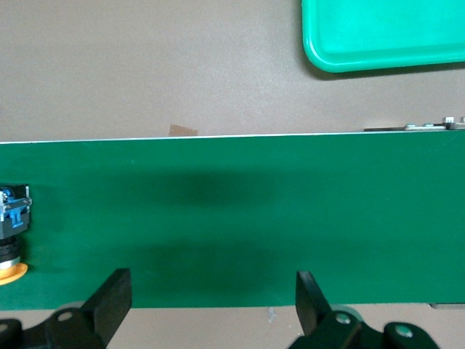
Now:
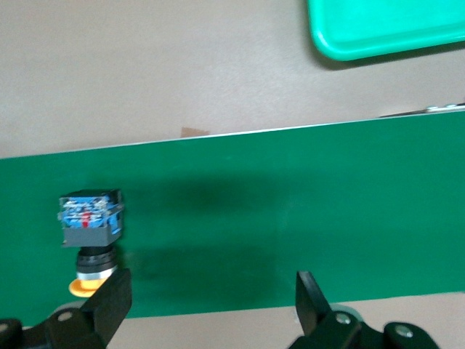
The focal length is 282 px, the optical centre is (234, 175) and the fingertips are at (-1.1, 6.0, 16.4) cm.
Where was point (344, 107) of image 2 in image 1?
[331, 116]
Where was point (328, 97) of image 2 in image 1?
[315, 106]
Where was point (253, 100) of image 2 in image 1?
[242, 103]
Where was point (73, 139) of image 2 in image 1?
[62, 128]
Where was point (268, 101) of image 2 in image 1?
[257, 105]
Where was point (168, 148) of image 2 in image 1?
[161, 146]
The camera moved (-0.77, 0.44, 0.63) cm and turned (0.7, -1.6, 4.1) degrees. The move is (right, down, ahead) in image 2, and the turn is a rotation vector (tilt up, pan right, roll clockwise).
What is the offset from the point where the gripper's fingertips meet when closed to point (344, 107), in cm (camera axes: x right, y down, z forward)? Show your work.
Same point in image 1: (331, 116)
Lens distortion: small
Without the rotation = (331, 116) rotated by (-0.7, 1.6, -4.1) degrees = (335, 112)
Shift in x = 335 - 344 = -9 px, too small to triangulate
Depth ≈ 28.0 cm
Right of the camera = (x - centre x) * depth / focal length = (344 - 234) * 28.0 / 282 = 10.9 cm
Down from the camera = (y - centre y) * depth / focal length = (107 - 175) * 28.0 / 282 = -6.8 cm
Offset = (right, down, depth) - fingertips = (10.9, -6.8, 28.0) - (-1.1, 6.0, 16.4) = (12.0, -12.8, 11.6) cm
Between the fingers? no
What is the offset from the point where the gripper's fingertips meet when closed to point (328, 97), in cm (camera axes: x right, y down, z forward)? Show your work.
Same point in image 1: (315, 106)
Lens distortion: small
Without the rotation = (315, 106) rotated by (-0.7, 1.6, -4.1) degrees = (318, 103)
Shift in x = 318 - 328 = -10 px
Pixels from centre = 318 - 234 = 84 px
Depth = (focal length * move right - pixels from centre * move ahead) / shift = (282 * (-0.77) - 84 * 0.63) / (-10) = (-217.14 - 52.92) / (-10) = -270.06 / (-10) = 27.0 cm
Right of the camera = (x - centre x) * depth / focal length = (328 - 234) * 27.0 / 282 = 9.0 cm
Down from the camera = (y - centre y) * depth / focal length = (97 - 175) * 27.0 / 282 = -7.5 cm
Offset = (right, down, depth) - fingertips = (9.0, -7.5, 27.0) - (-1.1, 6.0, 16.4) = (10.1, -13.5, 10.6) cm
Between the fingers? no
